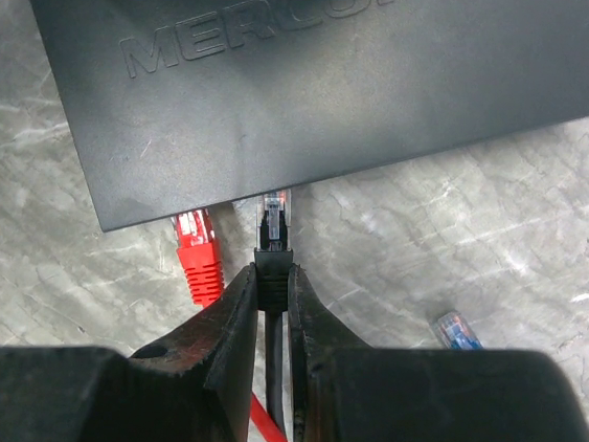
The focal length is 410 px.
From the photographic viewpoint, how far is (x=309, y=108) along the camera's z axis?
0.12 metres

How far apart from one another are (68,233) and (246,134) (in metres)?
0.09

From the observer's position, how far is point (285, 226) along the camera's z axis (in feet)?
0.47

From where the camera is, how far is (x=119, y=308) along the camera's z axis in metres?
0.17

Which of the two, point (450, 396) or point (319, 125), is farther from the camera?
point (319, 125)

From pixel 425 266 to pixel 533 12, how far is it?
0.09m

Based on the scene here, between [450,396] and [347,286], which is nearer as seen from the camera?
[450,396]

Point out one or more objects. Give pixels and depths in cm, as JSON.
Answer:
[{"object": "switch", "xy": [311, 81], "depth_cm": 12.3}]

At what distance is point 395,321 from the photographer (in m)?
0.16

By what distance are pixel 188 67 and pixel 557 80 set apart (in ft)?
0.35

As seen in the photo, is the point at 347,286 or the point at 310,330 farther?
the point at 347,286

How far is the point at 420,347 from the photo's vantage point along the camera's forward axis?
0.544ft

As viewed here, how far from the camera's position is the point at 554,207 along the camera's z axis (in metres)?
0.15

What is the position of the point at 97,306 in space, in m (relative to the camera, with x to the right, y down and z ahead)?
(-0.084, 0.036, 0.173)

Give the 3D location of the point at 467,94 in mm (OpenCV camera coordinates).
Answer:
(50, -37, 120)

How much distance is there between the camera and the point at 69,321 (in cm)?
17.6

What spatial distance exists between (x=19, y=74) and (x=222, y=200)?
0.326 ft

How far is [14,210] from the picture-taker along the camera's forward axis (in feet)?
0.55
